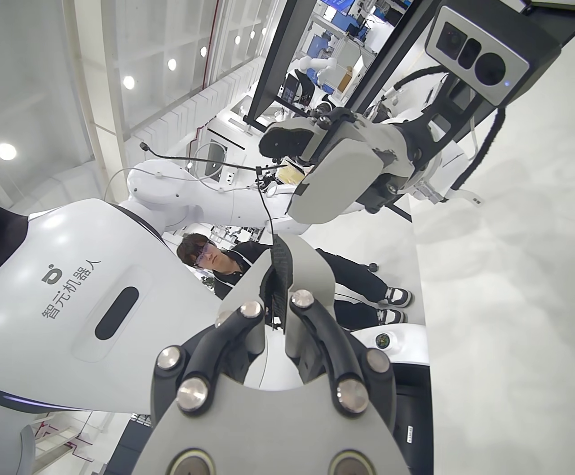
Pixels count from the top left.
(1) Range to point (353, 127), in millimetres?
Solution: ~154mm
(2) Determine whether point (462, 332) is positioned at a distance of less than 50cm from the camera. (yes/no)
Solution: yes
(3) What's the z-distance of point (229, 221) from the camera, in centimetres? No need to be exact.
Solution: ~50cm
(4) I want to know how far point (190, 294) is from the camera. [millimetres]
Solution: ~352mm
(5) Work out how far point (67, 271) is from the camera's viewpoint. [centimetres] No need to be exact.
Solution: ~24cm
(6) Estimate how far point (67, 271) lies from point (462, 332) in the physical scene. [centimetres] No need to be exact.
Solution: ~48cm
